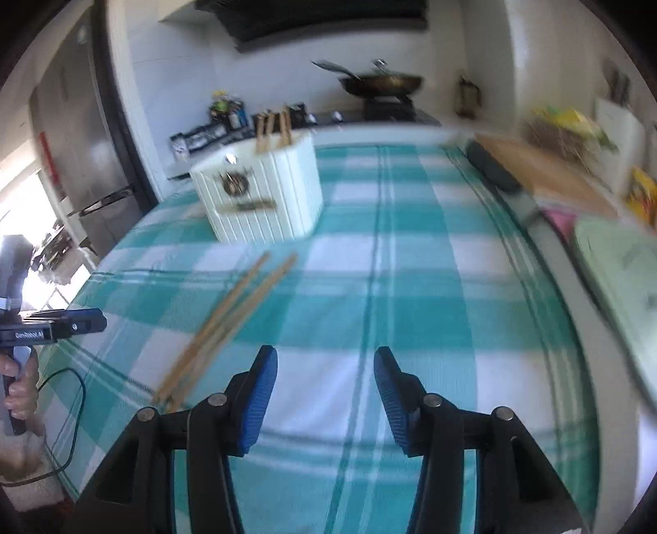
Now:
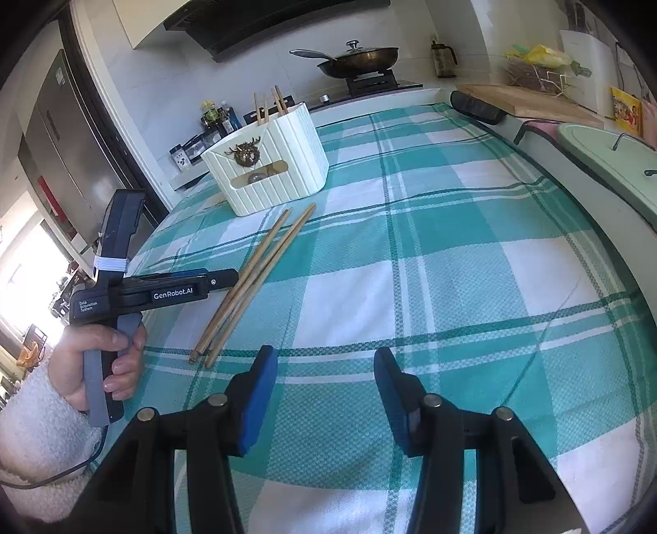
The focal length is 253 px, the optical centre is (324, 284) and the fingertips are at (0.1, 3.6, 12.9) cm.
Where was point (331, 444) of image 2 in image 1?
[274, 519]
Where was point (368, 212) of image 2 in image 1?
[350, 280]
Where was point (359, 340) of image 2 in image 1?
[312, 433]
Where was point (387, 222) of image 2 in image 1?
[366, 302]
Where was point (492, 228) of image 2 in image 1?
[473, 336]
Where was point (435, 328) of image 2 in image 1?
[384, 437]
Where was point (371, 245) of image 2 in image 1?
[344, 327]
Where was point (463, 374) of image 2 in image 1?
[397, 486]
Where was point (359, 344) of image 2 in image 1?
[311, 437]
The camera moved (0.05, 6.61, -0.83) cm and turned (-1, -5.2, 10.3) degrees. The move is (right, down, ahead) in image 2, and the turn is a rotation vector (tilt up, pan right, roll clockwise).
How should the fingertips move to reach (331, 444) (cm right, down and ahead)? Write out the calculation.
Same point in image 1: (274, 519)
Lens distortion: too large to triangulate
Depth by eye ≈ 12.6 cm
Right of the camera ≈ 0.4 cm
Down from the camera ≈ 9.3 cm
Offset = (right, down, depth) − fingertips = (0.4, 9.3, 12.6) − (0.1, 3.6, 12.9) = (0.3, 5.7, -0.3) cm
Between the fingers? no
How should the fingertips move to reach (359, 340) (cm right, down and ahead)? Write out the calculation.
Same point in image 1: (312, 433)
Lens distortion: too large to triangulate
Depth by eye ≈ 17.0 cm
Right of the camera = (x − centre x) × depth / focal length = (359 − 324) × 17.0 / 253 = 2.4 cm
Down from the camera = (y − centre y) × depth / focal length = (340 − 284) × 17.0 / 253 = 3.8 cm
Offset = (right, down, depth) − fingertips = (2.4, 3.8, 17.0) − (0.1, 3.6, 12.9) = (2.3, 0.2, 4.1) cm
Between the fingers? no
